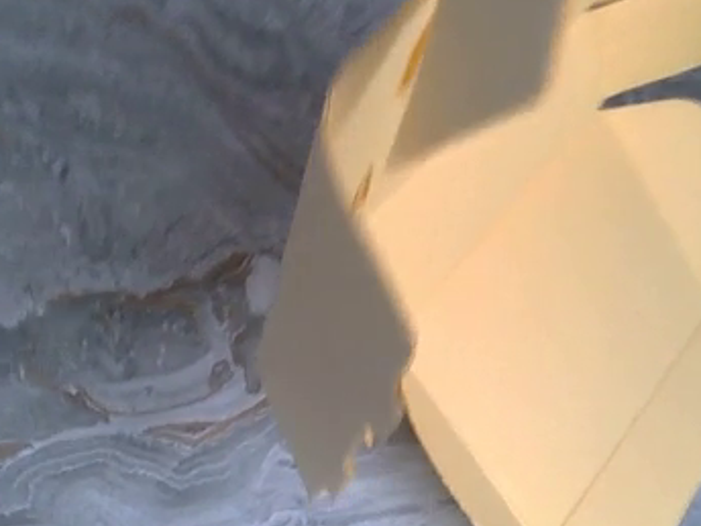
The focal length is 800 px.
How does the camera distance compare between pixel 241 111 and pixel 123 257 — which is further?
pixel 241 111

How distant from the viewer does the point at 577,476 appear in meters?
0.293

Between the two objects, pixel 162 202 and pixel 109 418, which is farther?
pixel 162 202

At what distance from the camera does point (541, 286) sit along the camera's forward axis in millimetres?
300

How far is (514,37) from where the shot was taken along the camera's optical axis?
115 mm

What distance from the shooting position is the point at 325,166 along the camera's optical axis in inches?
5.03

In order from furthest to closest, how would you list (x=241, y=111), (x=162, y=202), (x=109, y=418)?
1. (x=241, y=111)
2. (x=162, y=202)
3. (x=109, y=418)

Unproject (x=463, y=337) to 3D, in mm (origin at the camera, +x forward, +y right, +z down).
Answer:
(276, 38, 26)

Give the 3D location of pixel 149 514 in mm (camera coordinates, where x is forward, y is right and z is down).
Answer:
(209, -54, 68)

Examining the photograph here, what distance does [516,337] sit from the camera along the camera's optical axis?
290mm

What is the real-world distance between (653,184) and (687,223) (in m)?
0.025

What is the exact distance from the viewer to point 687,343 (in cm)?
34.0

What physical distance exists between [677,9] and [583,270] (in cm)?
10.1

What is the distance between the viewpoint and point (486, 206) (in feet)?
0.931

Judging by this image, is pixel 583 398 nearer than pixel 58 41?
No

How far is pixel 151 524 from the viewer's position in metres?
0.209

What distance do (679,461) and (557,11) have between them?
26.2cm

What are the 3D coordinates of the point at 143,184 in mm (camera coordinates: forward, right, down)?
(231, -60, -23)

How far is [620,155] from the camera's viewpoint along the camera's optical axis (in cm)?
33.4

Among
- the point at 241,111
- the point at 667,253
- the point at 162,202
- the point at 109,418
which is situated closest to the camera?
the point at 109,418

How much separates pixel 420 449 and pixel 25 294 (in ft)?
0.445

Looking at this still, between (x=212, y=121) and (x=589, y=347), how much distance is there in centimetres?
16.5

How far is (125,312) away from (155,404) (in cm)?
2.7
